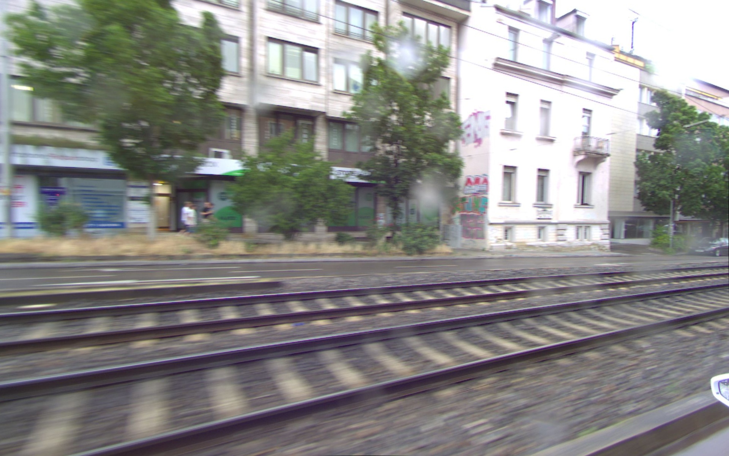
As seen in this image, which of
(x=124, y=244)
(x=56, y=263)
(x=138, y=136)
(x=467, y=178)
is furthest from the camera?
(x=467, y=178)

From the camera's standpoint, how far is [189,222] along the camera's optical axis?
16.8 metres

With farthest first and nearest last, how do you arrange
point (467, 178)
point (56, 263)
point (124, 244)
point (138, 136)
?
point (467, 178)
point (138, 136)
point (124, 244)
point (56, 263)

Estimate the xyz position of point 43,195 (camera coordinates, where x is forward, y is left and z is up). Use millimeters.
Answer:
(13193, 11428, 1187)

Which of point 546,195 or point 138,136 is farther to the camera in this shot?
point 546,195

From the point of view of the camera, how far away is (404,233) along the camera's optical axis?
715 inches

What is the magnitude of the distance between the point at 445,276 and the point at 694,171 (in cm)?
3180

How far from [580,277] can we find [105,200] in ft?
63.4

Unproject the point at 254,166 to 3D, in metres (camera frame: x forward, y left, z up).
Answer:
(13.92, 4.21, 2.30)

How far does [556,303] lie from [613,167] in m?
33.5

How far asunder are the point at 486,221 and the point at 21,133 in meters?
22.6

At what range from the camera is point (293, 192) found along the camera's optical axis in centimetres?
1541

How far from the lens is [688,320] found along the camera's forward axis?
6323 mm

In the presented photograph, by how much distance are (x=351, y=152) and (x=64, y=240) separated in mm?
14537

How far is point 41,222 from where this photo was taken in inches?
631

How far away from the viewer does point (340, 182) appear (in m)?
15.8

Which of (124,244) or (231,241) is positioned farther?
(231,241)

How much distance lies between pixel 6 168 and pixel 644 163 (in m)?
40.4

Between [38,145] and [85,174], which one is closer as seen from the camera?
[38,145]

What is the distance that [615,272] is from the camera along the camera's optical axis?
1325 centimetres

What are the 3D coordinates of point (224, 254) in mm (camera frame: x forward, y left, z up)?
(13930, 5306, -838)

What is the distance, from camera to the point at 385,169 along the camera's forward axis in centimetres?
1831

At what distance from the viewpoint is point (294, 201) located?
1556cm
